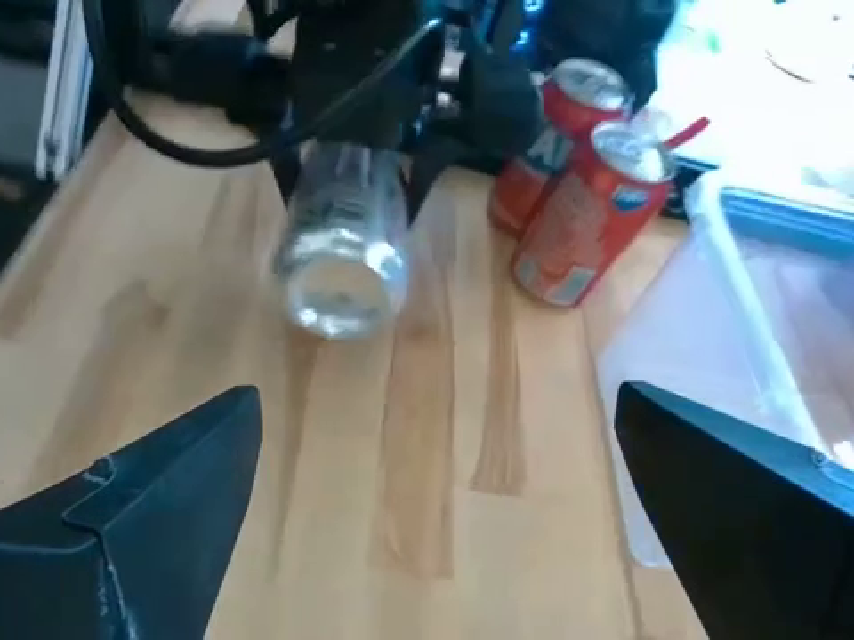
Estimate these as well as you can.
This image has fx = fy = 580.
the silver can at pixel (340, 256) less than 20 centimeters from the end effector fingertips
Yep.
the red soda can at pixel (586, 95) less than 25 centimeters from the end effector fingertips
Nope.
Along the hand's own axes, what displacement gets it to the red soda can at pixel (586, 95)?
10.9 centimeters right, 5.9 centimeters up and 30.1 centimeters forward.
